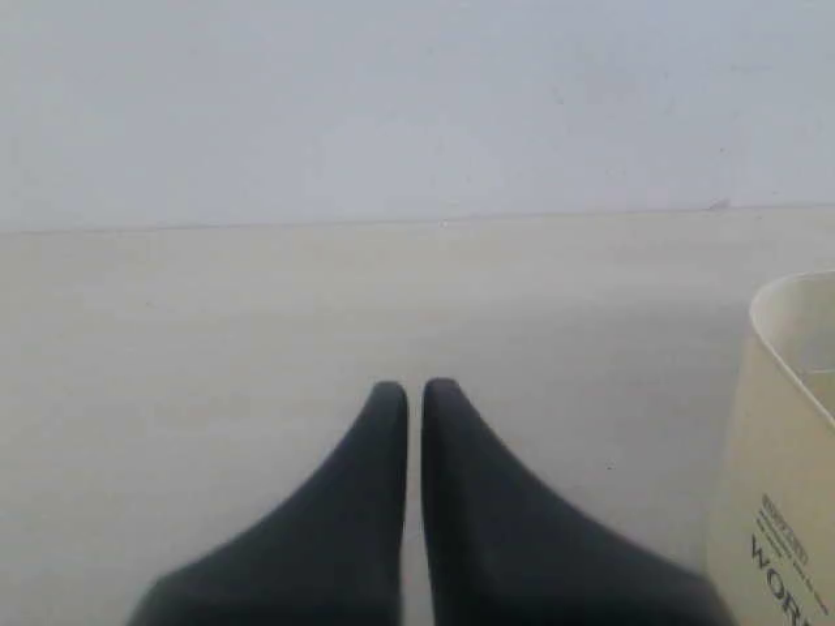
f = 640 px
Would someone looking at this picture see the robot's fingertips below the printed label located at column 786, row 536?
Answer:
nope
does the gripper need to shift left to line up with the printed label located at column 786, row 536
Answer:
nope
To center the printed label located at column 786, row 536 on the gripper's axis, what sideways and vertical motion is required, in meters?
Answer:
0.13 meters to the right / 0.10 meters down
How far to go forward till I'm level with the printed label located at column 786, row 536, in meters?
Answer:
approx. 0.09 meters
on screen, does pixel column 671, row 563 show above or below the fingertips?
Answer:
below
